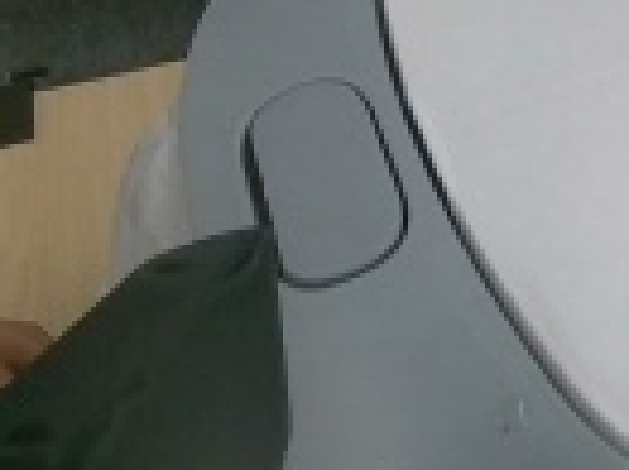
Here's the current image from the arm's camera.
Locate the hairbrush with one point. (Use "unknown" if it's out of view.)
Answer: unknown
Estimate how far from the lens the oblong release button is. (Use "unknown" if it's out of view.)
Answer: Roughly 0.164 metres
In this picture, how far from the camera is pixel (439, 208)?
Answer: Roughly 0.153 metres
